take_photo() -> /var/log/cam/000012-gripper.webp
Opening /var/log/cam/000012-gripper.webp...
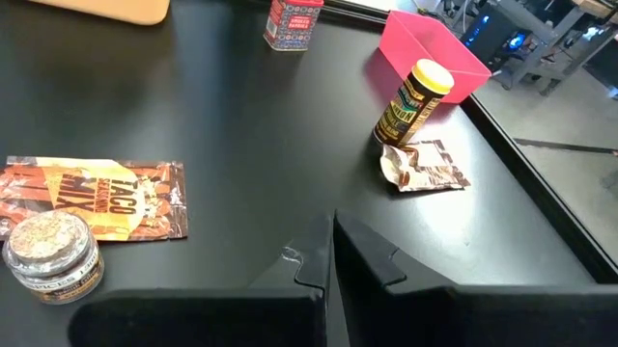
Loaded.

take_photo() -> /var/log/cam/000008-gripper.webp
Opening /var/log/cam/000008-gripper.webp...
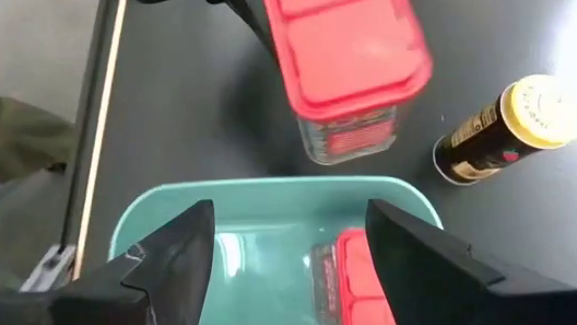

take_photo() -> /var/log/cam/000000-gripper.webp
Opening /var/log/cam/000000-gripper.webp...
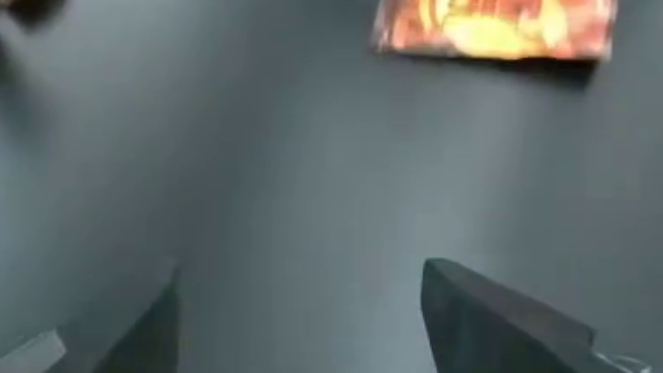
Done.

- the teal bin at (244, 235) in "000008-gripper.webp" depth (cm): 29.7
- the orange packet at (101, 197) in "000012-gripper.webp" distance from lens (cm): 24.3
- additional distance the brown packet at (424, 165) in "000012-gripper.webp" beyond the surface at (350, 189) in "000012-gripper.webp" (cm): 5.6
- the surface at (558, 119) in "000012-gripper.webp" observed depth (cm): 295.6
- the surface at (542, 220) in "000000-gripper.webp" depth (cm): 28.9
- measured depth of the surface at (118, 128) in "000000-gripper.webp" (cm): 31.2
